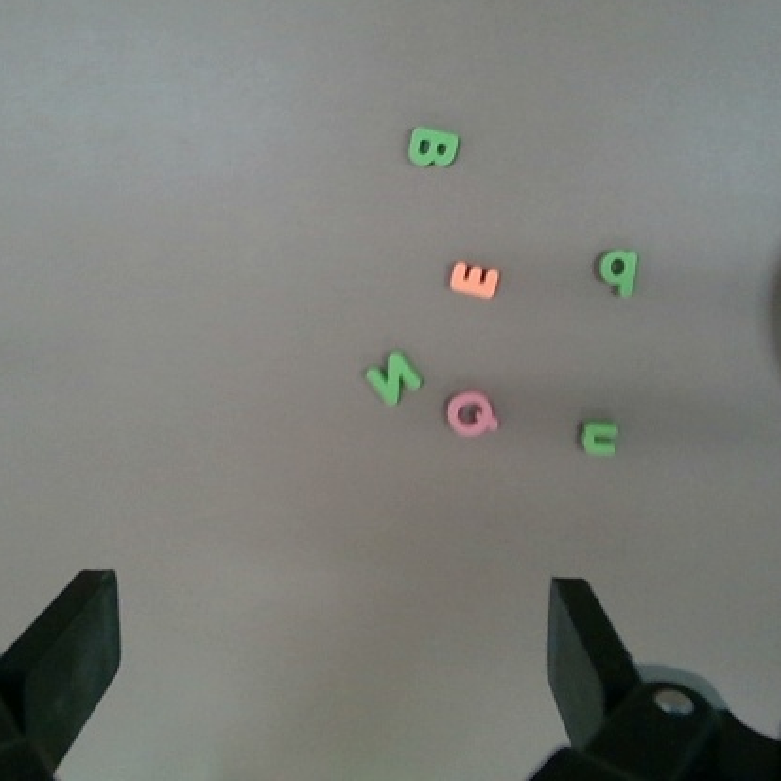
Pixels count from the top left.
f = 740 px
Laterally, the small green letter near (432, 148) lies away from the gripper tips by 4.5 centimeters to the right.
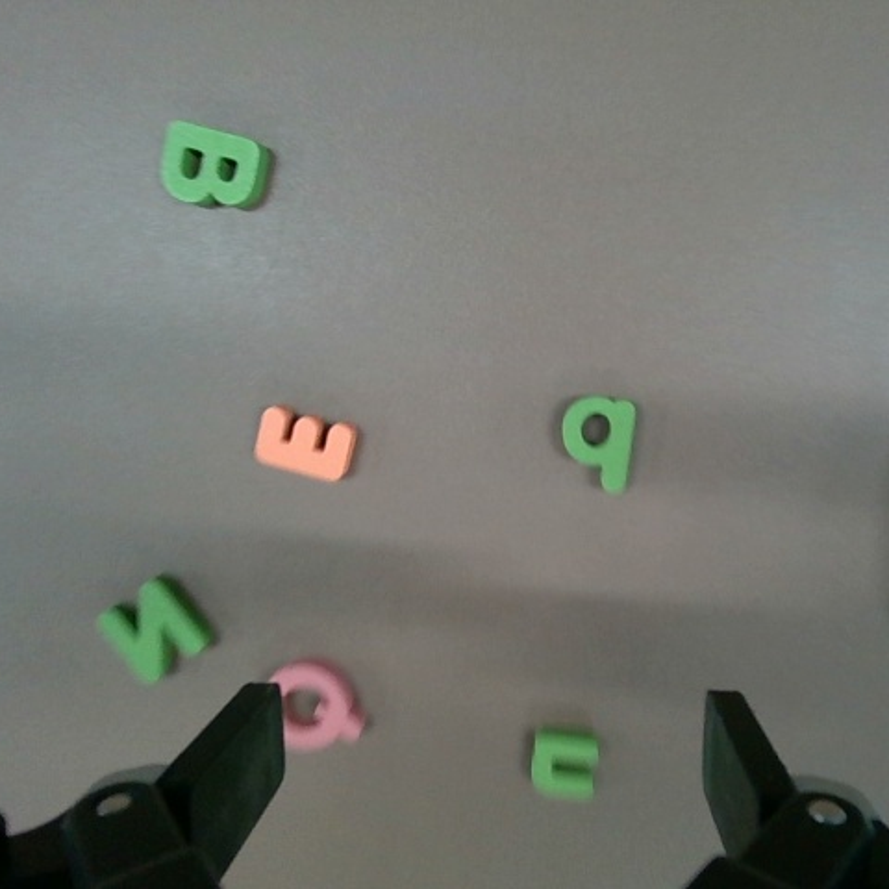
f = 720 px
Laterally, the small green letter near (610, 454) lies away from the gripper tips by 3.5 centimeters to the right.
